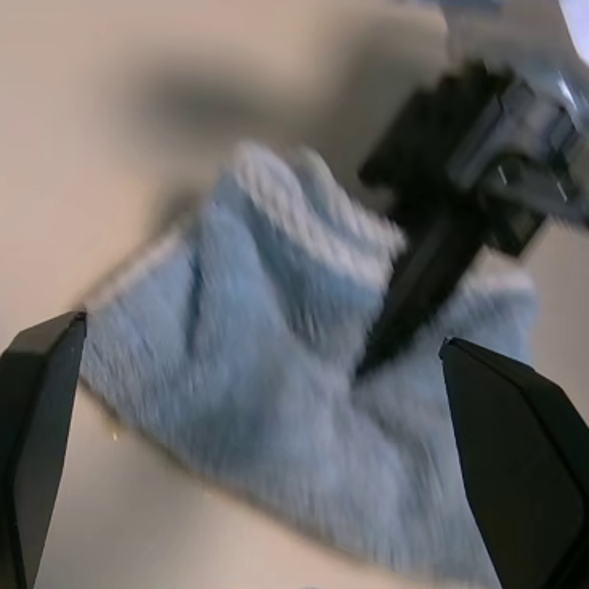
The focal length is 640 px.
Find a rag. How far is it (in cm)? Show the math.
Position in the image: (260, 381)
Endpoints: (259, 506), (393, 268)
Span in pixels = sqrt((393 - 259)^2 + (506 - 268)^2) = 273 px
True span: about 9.1 cm
Distance from the camera = focal length * true span / span in pixels = 640 * 9.1 / 273 = 21.3 cm
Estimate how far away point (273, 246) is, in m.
0.210
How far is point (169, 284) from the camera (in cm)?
20.9
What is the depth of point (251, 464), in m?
0.199
